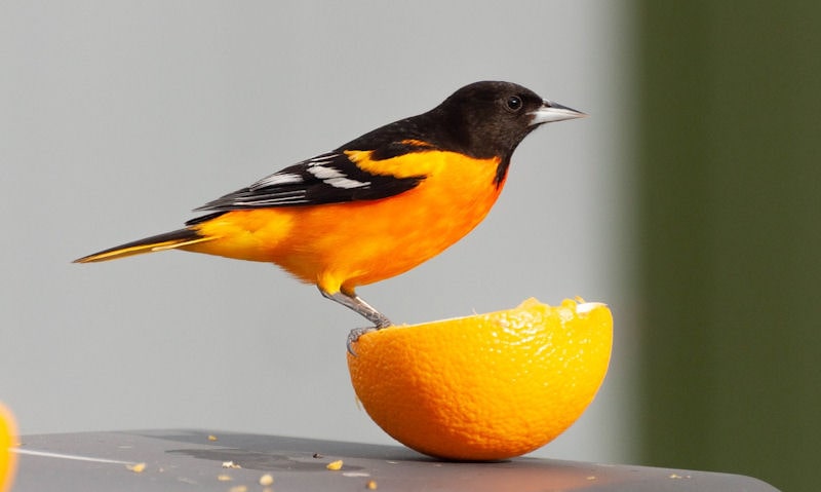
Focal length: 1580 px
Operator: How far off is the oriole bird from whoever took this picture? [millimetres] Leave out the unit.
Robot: 553
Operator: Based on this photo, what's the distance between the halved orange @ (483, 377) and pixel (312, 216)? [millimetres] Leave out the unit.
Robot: 107
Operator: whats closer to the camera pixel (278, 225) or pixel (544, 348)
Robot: pixel (544, 348)
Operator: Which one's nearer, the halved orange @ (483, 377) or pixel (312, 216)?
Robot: halved orange @ (483, 377)
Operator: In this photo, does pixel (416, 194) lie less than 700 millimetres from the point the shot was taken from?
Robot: Yes.
